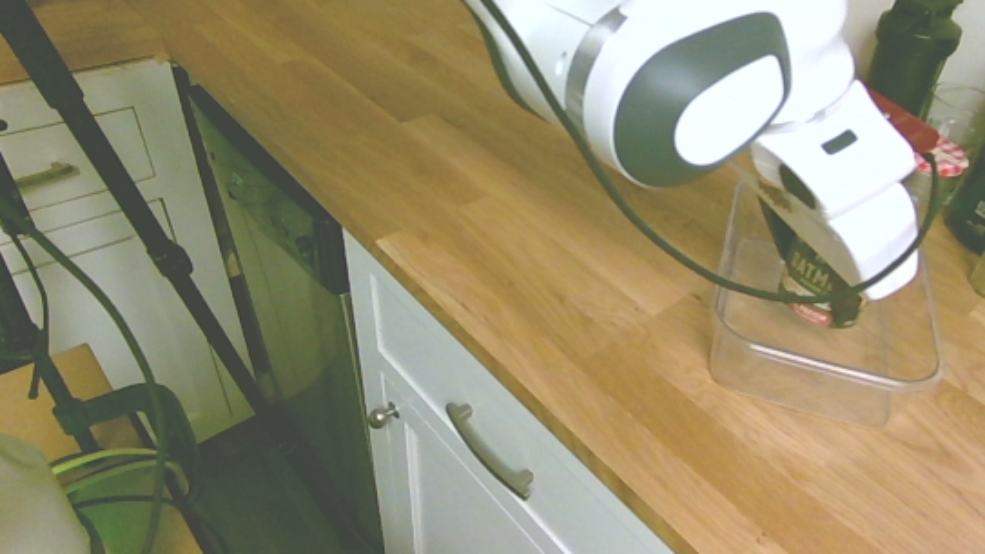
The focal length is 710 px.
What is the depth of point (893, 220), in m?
0.420
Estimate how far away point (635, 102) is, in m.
0.349
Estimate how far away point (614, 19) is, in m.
0.373
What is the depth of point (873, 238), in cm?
42.2
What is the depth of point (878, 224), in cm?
42.0
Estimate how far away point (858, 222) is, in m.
0.419
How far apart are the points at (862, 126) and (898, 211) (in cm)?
5.5
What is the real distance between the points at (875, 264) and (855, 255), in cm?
1.5
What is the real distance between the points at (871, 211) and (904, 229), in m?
0.024
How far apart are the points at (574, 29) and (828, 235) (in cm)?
21.6
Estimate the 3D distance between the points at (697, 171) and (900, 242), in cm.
14.6
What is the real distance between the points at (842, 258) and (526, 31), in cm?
24.9
